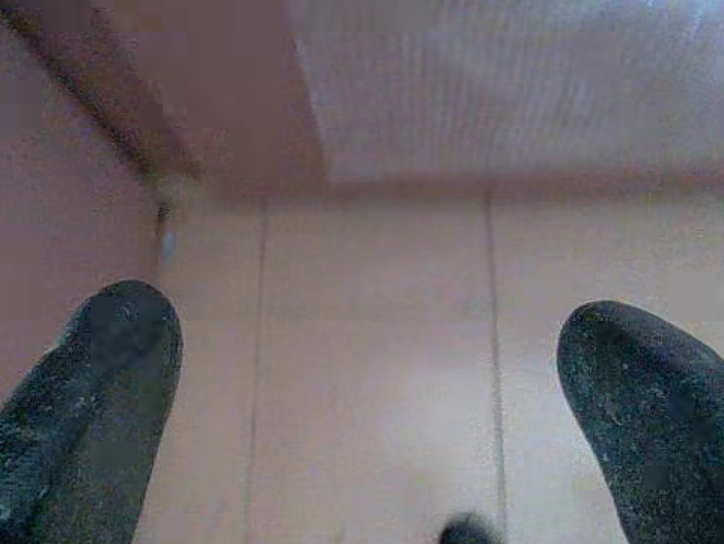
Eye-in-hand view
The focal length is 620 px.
> Looking at this photo, what's the depth of the surface at (68, 89)?
21.4 inches.
> Looking at this photo, what's the depth of the surface at (268, 30)?
18.1 inches.
> Looking at this photo, what's the depth of the surface at (432, 152)?
24.9 inches.
> Looking at this photo, what's the depth of the surface at (330, 107)?
21.9 inches.
> Looking at this photo, what's the depth of the surface at (122, 336)?
3.2 inches.
> Looking at this photo, what's the depth of the surface at (441, 287)?
29.8 inches.
> From the surface at (268, 30), how far is the surface at (68, 89)?
Around 8.5 inches.
